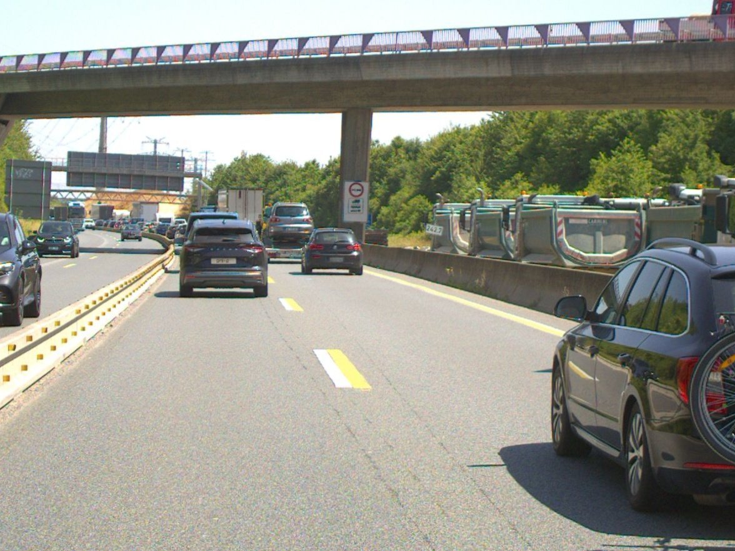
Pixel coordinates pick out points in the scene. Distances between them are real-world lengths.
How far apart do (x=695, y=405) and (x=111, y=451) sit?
5452 mm

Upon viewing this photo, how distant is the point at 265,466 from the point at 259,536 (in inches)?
121

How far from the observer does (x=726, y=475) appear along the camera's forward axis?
10.2 meters

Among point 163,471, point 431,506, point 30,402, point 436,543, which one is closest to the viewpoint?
point 436,543

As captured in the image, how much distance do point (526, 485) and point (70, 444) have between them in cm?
351

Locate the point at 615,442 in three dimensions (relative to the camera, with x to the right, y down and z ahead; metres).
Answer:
(1.49, 1.00, 12.95)

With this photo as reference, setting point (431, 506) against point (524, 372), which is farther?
point (524, 372)

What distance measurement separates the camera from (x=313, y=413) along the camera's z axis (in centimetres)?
1703

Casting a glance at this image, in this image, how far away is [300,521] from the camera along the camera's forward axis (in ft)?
36.0

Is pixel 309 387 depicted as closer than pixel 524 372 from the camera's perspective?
Yes

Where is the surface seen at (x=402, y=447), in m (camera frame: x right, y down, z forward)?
(0.24, 1.17, 14.68)

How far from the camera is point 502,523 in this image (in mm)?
10952

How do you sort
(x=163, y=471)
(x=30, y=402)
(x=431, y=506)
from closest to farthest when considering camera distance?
(x=431, y=506) < (x=163, y=471) < (x=30, y=402)

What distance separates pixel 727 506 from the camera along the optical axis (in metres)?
10.4

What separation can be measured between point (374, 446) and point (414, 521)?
12.1 ft

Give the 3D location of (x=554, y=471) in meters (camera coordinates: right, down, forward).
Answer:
(1.17, 1.22, 13.48)

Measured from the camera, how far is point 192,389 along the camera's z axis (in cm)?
1930

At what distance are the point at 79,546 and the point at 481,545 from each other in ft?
6.23

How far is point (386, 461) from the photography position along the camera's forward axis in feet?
45.3

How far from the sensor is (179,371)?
70.0ft

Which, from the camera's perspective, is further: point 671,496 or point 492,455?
point 492,455

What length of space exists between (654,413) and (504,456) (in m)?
3.29

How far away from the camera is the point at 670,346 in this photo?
11.3m
